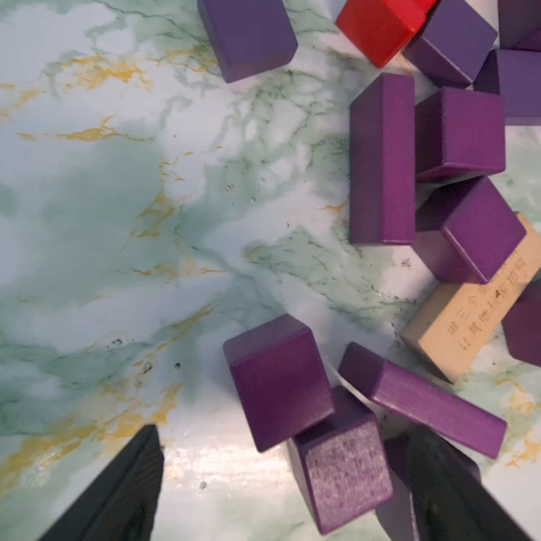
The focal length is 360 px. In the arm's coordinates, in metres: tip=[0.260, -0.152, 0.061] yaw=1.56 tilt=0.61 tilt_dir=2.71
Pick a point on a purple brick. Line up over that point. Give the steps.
Purple brick: at (341, 468)
Where the gripper would land: (259, 411)
Gap right in the image ~ 0.028 m
Gap up in the image ~ -0.020 m
Image right, in the arm's axes = (cos(yaw), sin(yaw)) = (cos(1.56), sin(1.56)) = (0.011, 1.000)
Image up, in the arm's axes = (-sin(yaw), cos(yaw)) = (-1.000, 0.011)
Move = gap right * image right + gap up * image up = 0.028 * (0.011, 1.000) + (-0.020) * (-1.000, 0.011) = (0.020, 0.028) m
Goal = tip + move = (0.260, -0.152) + (0.020, 0.028) = (0.280, -0.124) m
Length of the move = sqrt(0.020**2 + 0.028**2) = 0.034 m
Already lined up (within 0.02 m)? 0.034 >= 0.02, so no
